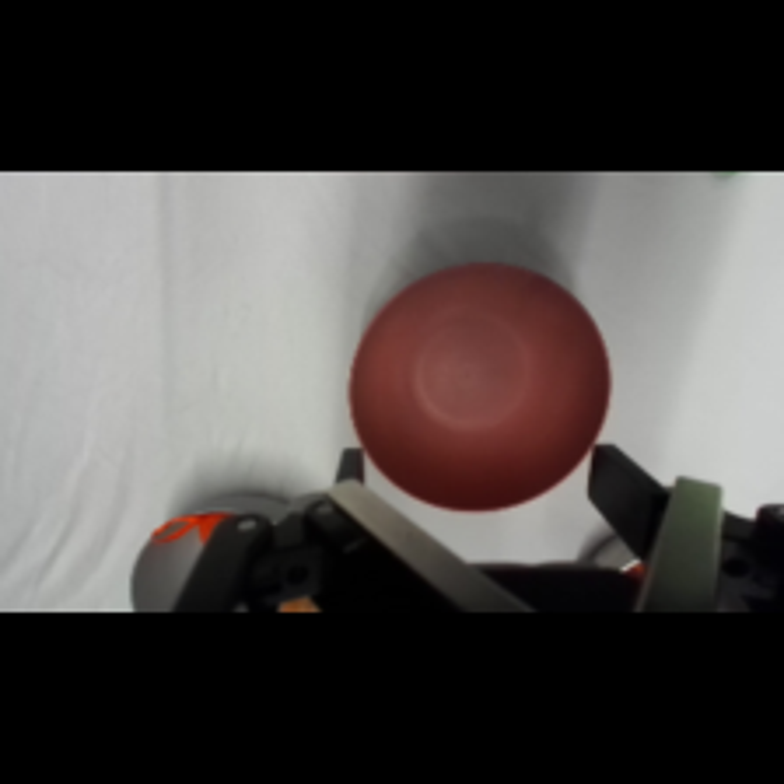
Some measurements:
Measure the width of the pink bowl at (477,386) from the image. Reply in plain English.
The pink bowl at (477,386) is roughly 17.5 centimetres across.
